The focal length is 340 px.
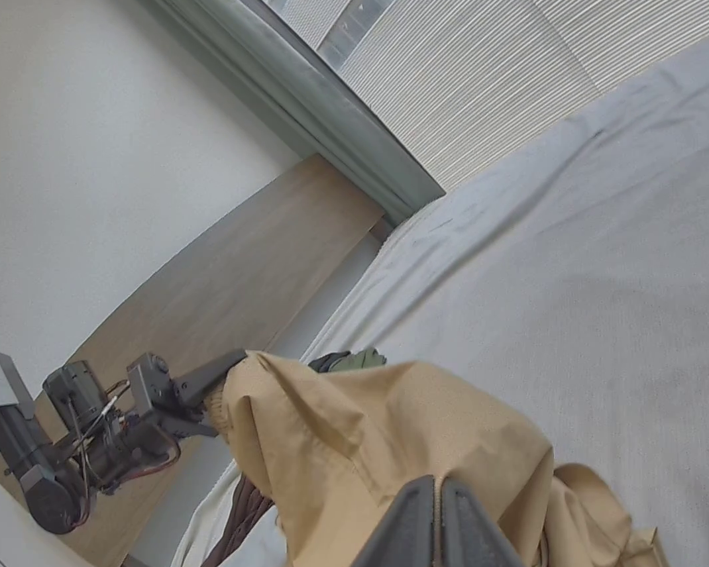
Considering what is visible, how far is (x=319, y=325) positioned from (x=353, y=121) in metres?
0.747

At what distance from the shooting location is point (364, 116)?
4.024 ft

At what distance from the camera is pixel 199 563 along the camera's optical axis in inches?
21.21

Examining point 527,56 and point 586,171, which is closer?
point 586,171

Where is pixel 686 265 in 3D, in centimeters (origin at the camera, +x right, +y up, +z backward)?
(25.9, 1.8, -19.1)

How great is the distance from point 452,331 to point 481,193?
550 mm

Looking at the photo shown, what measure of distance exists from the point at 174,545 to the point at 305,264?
90.7 centimetres

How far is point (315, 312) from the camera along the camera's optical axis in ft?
4.005

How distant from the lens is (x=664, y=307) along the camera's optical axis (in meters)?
0.189

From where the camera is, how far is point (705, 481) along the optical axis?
97 millimetres

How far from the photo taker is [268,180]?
134.9 centimetres

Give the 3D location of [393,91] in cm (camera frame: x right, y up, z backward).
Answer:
(12.3, 72.5, -120.1)

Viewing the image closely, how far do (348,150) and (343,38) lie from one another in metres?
0.440

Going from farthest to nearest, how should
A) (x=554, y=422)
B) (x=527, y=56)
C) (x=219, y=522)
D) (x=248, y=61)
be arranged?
1. (x=248, y=61)
2. (x=527, y=56)
3. (x=219, y=522)
4. (x=554, y=422)

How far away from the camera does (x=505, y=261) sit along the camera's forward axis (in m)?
0.456

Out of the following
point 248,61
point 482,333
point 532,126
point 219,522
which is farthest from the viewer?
point 248,61

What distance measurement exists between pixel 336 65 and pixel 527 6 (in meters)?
0.751

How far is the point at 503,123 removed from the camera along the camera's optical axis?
1.043m

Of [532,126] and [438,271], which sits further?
[532,126]

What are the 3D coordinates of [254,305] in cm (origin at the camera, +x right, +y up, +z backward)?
(-30.4, -6.5, -104.3)

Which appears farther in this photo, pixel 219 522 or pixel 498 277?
pixel 219 522

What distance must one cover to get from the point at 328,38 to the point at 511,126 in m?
0.792

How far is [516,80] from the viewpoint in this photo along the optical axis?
938mm
